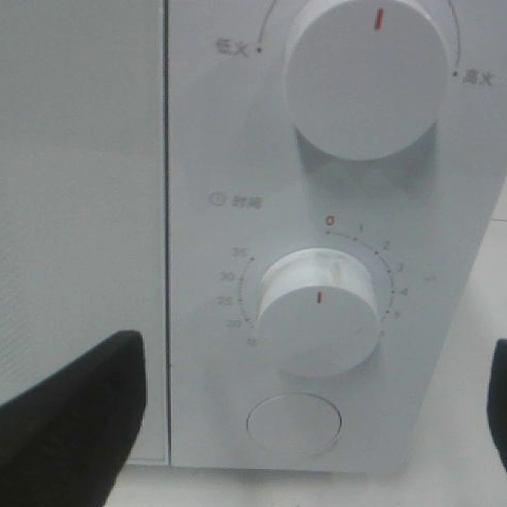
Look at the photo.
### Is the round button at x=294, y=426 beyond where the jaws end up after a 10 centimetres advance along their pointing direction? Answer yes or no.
no

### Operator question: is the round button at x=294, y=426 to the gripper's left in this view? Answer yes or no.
yes

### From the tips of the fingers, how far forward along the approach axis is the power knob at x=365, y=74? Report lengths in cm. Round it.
2 centimetres

